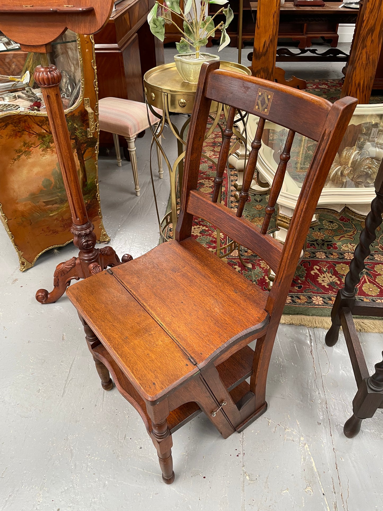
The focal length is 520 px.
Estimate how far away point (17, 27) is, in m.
1.35
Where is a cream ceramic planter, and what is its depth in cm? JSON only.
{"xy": [191, 65], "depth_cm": 163.8}
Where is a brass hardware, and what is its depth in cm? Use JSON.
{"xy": [90, 117], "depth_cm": 189.4}
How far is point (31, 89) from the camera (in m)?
1.90
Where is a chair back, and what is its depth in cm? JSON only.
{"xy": [284, 115], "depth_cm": 117.0}
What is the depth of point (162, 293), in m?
1.36
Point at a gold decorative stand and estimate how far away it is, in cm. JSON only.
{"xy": [177, 102], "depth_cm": 165.1}
